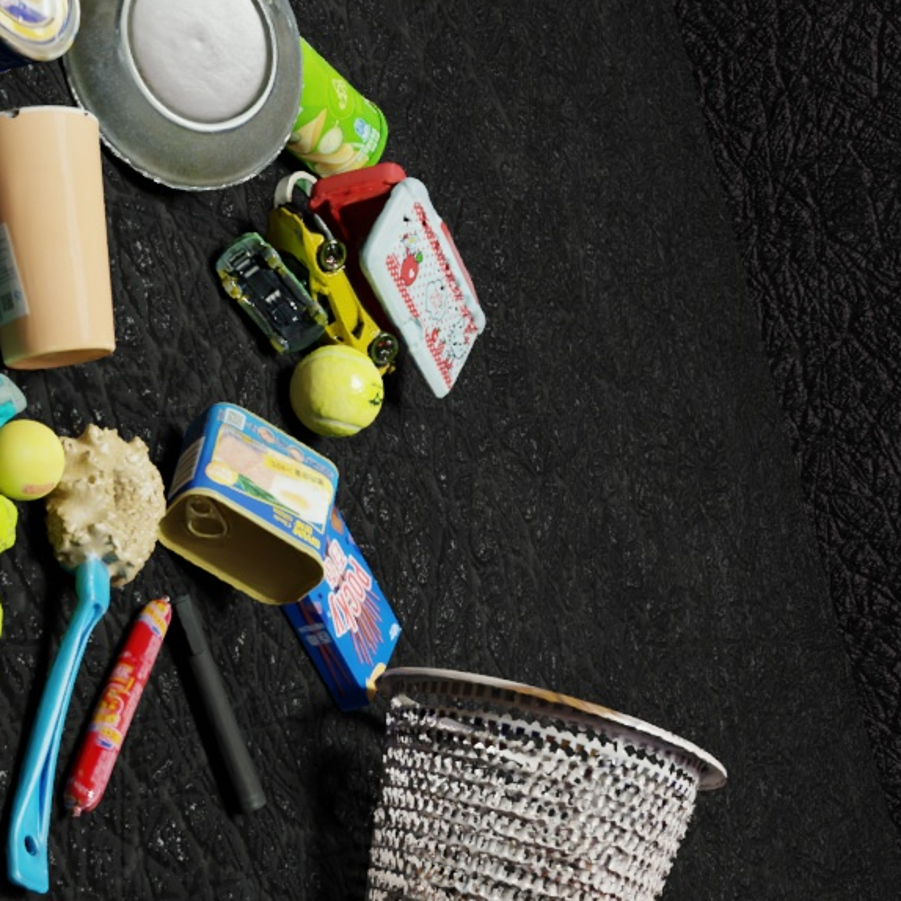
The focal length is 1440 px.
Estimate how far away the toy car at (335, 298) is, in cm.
103.4
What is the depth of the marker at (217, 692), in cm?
82.7
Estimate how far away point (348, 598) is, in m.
0.954
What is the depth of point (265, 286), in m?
0.967
